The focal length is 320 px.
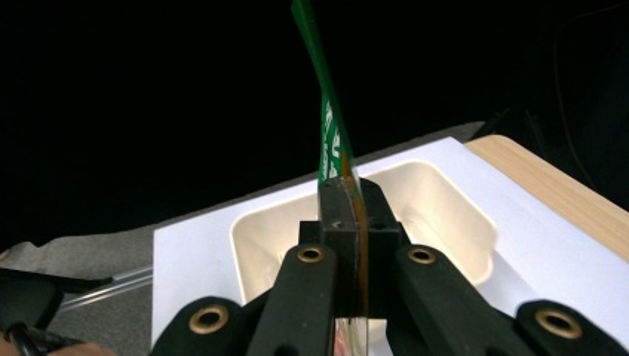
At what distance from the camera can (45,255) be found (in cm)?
136.3

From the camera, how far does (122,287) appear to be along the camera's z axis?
1.204 metres

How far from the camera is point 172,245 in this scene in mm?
440

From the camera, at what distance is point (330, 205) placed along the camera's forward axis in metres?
0.090

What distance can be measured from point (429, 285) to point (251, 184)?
3.812 feet

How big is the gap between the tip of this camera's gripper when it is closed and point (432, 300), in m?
0.058

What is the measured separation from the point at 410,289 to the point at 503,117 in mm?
1549

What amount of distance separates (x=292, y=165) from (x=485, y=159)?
2.396 ft

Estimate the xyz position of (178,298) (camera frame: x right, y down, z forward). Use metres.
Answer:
(-0.158, 0.141, 0.377)

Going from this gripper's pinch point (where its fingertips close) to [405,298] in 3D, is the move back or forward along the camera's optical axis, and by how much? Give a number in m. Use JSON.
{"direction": "back", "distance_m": 0.048}

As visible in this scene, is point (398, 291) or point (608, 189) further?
point (608, 189)

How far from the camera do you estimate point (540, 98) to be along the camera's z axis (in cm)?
126.4

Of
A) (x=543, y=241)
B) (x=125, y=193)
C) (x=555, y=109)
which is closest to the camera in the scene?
(x=543, y=241)

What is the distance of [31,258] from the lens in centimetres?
135.8

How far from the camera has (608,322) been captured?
0.301 meters

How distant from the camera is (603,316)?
1.002ft

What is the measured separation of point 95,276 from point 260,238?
123.1cm

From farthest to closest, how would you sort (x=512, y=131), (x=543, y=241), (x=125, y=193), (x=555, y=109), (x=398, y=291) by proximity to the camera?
1. (x=512, y=131)
2. (x=555, y=109)
3. (x=125, y=193)
4. (x=543, y=241)
5. (x=398, y=291)

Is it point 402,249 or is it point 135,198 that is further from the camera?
point 135,198

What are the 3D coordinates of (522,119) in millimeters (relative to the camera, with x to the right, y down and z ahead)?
(870, -247, 1326)

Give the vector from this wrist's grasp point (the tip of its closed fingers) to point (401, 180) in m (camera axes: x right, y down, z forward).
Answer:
(0.098, -0.007, 0.279)

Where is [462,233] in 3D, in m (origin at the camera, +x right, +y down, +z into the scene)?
(0.160, 0.059, 0.345)

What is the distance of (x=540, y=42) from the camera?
1.164 meters

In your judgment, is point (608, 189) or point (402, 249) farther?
point (608, 189)

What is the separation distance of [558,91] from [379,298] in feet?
4.922

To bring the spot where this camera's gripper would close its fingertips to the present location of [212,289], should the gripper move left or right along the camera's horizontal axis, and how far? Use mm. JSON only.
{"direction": "left", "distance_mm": 128}

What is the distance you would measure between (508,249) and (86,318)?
133.8cm
